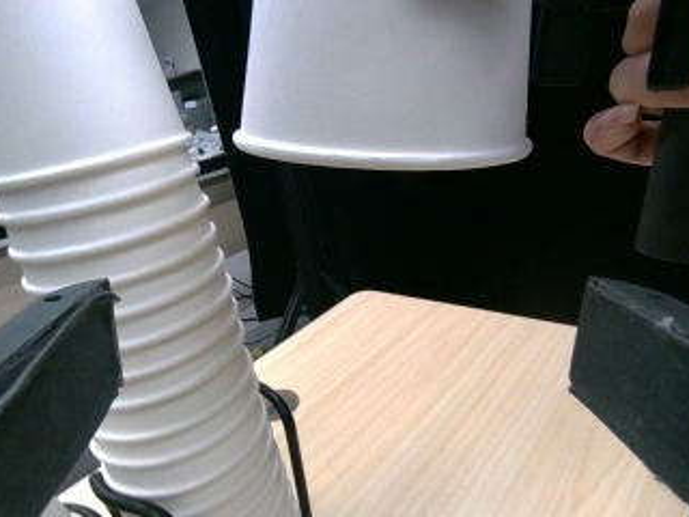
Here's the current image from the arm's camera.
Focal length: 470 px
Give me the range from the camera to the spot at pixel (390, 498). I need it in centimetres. 34.0
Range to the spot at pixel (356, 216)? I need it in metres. 1.483
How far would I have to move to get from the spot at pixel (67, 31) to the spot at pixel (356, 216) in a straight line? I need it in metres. 1.336
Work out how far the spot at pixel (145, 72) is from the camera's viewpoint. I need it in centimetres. 17.6
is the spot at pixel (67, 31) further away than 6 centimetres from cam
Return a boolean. true
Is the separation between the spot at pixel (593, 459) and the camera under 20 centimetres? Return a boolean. false
